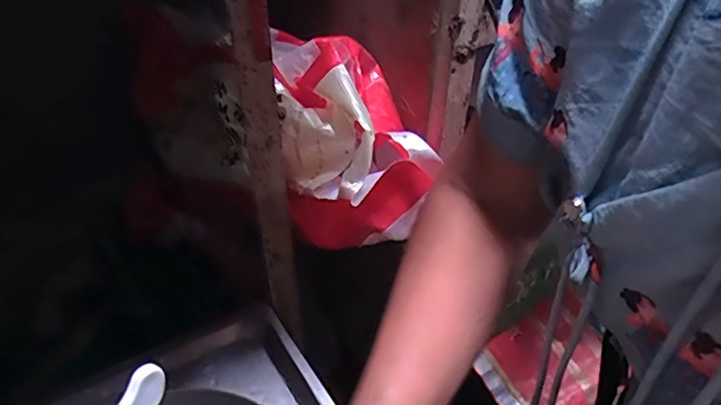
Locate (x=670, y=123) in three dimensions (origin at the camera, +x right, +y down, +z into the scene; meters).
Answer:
(0.119, -0.031, 0.214)

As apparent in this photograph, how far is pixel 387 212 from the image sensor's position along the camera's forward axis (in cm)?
47.5

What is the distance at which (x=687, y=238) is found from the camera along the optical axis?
0.214m

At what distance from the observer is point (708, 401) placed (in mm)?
209

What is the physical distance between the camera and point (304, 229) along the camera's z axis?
488 mm

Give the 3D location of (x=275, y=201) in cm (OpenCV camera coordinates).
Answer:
(-7.0, -0.1, 46.0)

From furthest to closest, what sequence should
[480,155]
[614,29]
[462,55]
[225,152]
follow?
[225,152], [462,55], [480,155], [614,29]

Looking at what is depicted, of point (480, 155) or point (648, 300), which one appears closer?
point (648, 300)

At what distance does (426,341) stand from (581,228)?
11.6 cm

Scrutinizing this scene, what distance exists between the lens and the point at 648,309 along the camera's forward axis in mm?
251

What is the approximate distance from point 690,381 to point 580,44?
0.496 ft

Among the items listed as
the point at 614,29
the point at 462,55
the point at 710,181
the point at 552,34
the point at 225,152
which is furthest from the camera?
the point at 225,152

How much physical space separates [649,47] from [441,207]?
0.170 metres

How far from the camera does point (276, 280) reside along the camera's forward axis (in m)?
0.506

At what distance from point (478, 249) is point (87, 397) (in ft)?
1.114

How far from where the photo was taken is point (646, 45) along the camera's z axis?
0.747 feet

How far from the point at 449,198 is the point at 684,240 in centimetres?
16.6

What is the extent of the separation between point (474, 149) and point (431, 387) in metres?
0.148

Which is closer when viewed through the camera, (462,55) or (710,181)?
(710,181)

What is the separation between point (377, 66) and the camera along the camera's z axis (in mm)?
512

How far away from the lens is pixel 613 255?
256 millimetres

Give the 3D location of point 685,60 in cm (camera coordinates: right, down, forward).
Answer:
(12.1, -5.3, 20.7)

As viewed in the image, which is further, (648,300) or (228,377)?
(228,377)
